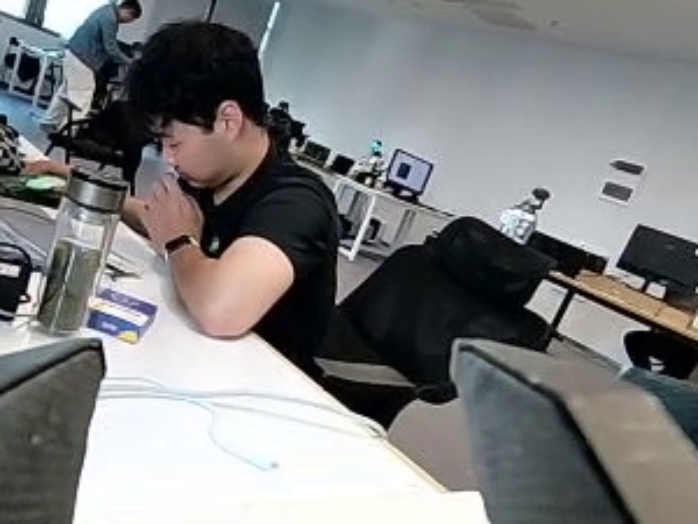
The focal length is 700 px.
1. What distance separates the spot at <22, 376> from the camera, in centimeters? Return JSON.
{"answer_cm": 7.3}
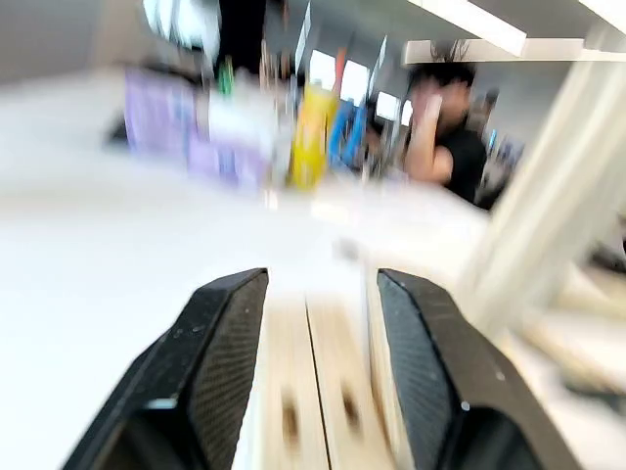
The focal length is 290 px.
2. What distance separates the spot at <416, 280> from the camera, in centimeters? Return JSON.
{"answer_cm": 7.7}
